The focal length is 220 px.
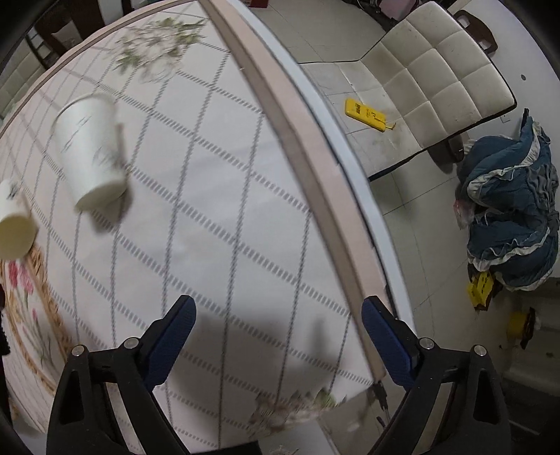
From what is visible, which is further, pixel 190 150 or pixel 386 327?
pixel 190 150

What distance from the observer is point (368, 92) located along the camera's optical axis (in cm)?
54.9

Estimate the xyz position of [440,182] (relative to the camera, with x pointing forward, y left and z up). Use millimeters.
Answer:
(1119, -1094, 376)

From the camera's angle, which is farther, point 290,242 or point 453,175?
point 453,175

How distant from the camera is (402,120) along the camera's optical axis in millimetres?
557

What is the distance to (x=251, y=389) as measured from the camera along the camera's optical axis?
174mm

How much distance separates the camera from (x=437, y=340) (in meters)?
1.110

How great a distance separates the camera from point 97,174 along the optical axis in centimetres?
11.4

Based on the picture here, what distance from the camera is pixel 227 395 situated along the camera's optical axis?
17.0cm

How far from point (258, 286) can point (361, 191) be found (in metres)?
0.132

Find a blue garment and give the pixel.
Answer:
(515, 224)

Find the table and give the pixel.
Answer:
[209,209]

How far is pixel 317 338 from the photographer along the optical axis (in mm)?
187

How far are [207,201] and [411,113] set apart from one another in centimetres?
71.2

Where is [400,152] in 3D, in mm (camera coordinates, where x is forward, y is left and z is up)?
(555, -378, 265)

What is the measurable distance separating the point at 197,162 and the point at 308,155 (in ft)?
0.332

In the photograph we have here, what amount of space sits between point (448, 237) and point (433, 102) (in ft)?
3.450

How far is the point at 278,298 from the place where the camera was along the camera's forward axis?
0.182 m

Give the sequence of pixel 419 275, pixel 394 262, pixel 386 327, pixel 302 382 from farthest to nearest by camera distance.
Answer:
pixel 419 275 → pixel 394 262 → pixel 302 382 → pixel 386 327
